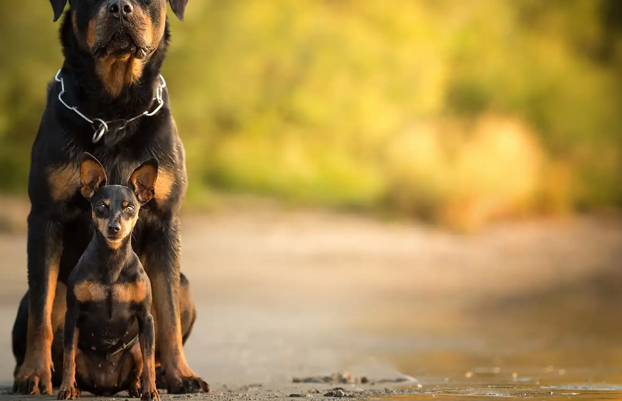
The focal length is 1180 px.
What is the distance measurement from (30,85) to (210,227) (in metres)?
3.91

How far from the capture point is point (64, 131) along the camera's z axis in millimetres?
5809

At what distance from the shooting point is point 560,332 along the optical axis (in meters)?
9.59

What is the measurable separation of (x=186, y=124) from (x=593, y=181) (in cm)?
676

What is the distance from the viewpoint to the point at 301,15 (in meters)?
21.4

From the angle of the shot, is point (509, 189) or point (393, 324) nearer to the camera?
point (393, 324)

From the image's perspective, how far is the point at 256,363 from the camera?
7.43 metres

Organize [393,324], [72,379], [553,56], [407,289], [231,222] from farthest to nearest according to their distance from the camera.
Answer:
1. [553,56]
2. [231,222]
3. [407,289]
4. [393,324]
5. [72,379]

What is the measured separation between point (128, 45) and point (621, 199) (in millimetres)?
15077

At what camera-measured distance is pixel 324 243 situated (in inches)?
606

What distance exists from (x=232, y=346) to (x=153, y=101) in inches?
113

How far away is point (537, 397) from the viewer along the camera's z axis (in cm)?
532

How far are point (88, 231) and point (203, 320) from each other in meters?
4.37

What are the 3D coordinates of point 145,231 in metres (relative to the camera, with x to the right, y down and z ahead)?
(-0.82, 0.15, 5.81)

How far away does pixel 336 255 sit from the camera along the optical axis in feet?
49.2

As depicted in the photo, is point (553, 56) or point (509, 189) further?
point (553, 56)

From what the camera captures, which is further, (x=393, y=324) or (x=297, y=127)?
(x=297, y=127)

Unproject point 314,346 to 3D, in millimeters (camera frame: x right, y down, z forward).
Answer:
(23, 1044, 8456)

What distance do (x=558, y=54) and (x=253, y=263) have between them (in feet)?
30.6

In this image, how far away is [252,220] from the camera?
642 inches

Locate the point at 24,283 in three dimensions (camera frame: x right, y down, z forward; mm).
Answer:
(-3117, 907, 12785)

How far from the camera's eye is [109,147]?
19.1 feet

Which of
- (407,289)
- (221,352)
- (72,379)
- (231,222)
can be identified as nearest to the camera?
(72,379)
